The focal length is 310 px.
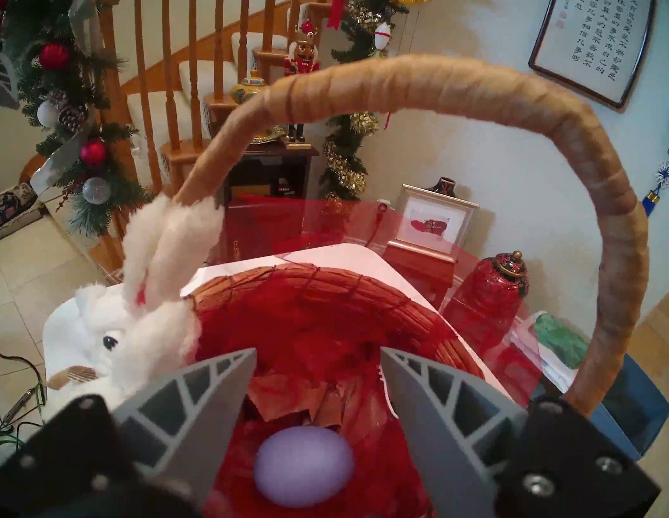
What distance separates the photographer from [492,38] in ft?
3.310

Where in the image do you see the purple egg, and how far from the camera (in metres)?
(303,467), 0.140 metres

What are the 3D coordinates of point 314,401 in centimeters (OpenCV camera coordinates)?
(-1.2, 8.8, 18.5)

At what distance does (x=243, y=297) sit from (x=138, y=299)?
112 millimetres

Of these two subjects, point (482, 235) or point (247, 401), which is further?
point (482, 235)

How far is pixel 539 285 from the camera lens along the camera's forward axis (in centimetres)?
125.0

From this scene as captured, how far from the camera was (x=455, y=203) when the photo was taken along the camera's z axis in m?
1.239

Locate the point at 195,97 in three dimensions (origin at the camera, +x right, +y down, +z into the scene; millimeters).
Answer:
(-539, -636, 1134)

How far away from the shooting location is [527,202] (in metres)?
1.209

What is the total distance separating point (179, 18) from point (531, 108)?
1309mm

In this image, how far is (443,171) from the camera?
1348 mm

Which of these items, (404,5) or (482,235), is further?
(482,235)

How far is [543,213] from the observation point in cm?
117.3

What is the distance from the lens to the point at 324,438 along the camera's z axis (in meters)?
0.151

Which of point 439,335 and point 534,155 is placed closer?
point 439,335

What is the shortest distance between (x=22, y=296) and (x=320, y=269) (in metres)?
1.663

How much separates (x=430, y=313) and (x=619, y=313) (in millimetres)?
152

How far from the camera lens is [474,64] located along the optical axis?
7.3cm
